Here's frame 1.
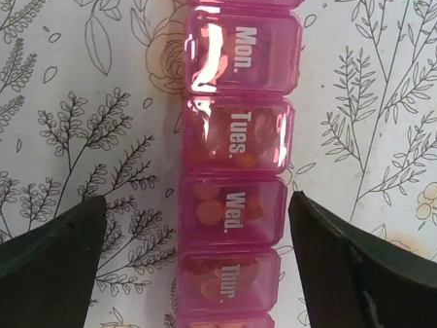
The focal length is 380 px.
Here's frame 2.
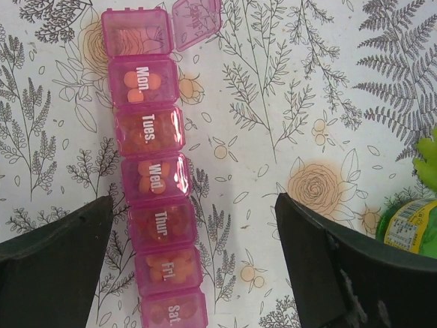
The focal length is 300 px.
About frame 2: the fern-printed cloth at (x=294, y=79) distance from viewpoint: 8.3 in
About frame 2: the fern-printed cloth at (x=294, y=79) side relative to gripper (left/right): right
